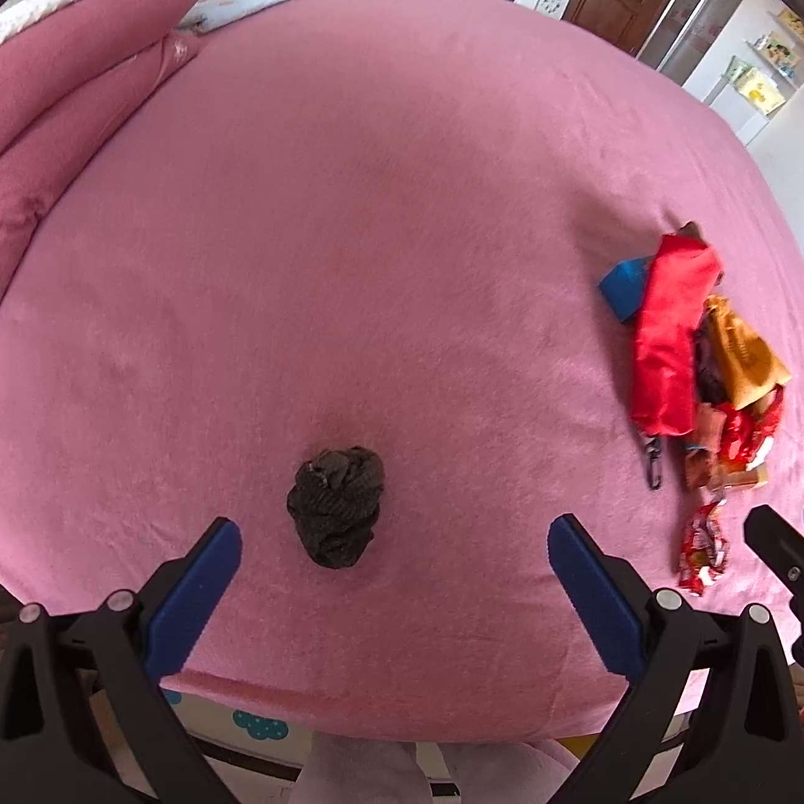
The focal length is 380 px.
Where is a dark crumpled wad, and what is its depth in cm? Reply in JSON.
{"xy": [337, 511], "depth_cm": 21.5}
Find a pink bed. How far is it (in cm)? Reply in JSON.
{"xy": [331, 248], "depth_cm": 30.0}
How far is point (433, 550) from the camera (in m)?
0.245
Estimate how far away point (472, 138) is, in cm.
36.1
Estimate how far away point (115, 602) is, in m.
0.061
